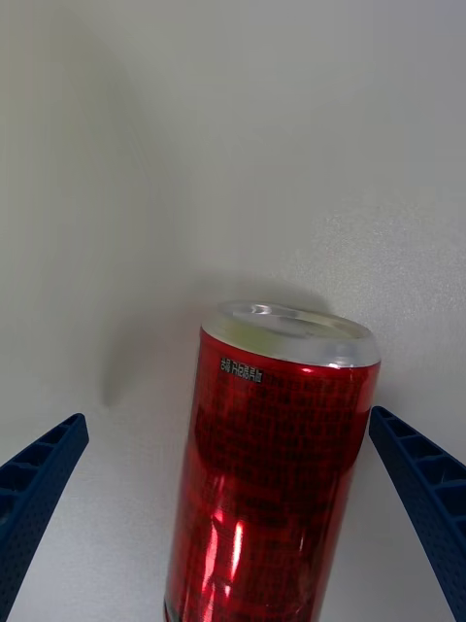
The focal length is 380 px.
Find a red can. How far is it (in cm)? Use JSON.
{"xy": [273, 467], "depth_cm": 9.5}
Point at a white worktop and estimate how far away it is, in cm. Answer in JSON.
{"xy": [292, 145], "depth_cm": 12.8}
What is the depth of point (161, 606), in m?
0.161
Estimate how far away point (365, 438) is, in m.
0.143
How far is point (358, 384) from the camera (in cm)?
9.6
